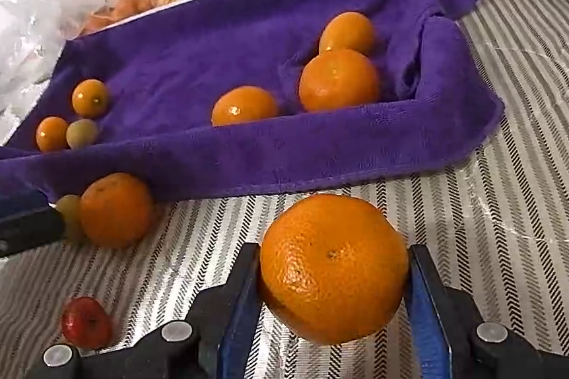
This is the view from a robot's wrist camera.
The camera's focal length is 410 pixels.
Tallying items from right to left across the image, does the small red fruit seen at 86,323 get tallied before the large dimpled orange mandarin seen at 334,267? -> no
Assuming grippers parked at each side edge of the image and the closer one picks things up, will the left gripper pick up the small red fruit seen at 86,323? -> yes
